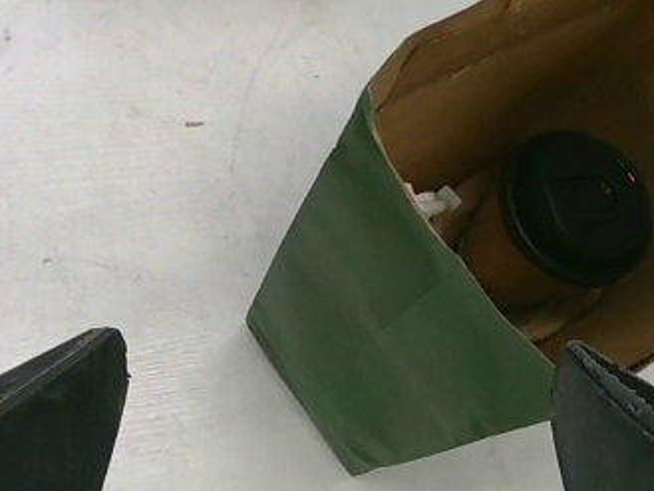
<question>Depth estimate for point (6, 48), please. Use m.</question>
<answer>0.489 m from the camera.</answer>
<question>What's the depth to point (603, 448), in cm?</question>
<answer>The camera is 11.3 cm from point (603, 448).</answer>
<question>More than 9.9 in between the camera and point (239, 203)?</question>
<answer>Yep.</answer>
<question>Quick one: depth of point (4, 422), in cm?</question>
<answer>The camera is 10.2 cm from point (4, 422).</answer>
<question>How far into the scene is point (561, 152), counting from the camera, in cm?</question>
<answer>39.9 cm, roughly.</answer>
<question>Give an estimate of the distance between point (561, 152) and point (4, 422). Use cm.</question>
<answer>About 34.6 cm.</answer>
